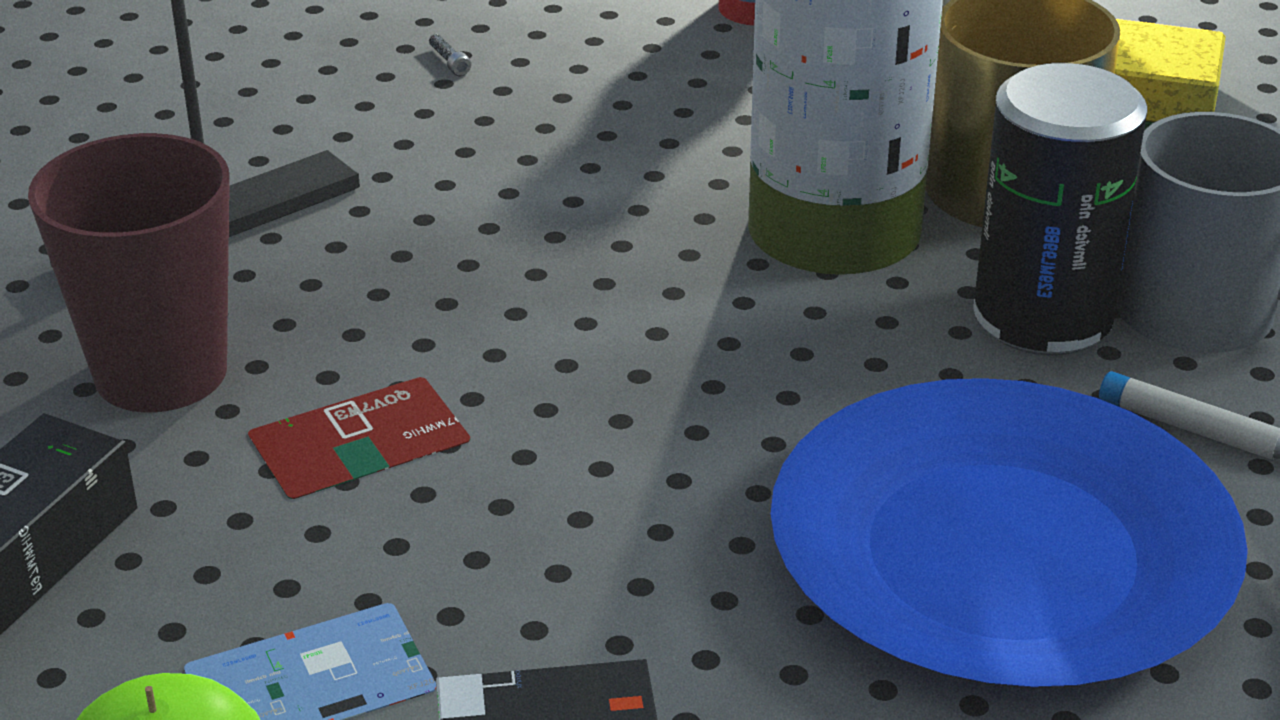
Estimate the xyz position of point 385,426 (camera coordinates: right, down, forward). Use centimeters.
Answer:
(-11.3, 3.0, 94.8)

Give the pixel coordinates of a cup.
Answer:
(145, 277)

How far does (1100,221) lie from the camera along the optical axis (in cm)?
94.6

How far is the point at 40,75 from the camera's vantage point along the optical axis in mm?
1213

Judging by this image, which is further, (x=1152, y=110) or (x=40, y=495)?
(x=1152, y=110)

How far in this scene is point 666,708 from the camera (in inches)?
31.81

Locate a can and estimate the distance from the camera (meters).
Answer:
(1058,207), 0.940 meters

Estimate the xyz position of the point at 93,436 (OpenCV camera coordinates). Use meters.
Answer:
(-0.227, 0.032, 0.883)

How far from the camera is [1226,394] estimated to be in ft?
3.173

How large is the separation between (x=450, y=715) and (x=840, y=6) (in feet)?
1.461

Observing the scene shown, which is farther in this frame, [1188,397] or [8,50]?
[8,50]

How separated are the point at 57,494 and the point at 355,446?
138 millimetres

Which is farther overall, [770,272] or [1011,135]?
[770,272]

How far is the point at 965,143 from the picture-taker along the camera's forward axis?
1061 mm

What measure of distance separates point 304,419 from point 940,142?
13.97 inches

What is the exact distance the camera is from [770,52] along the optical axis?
998 millimetres

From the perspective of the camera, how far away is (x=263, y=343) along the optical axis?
3.283 ft

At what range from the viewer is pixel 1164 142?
3.290 ft

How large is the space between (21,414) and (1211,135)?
56.6 cm
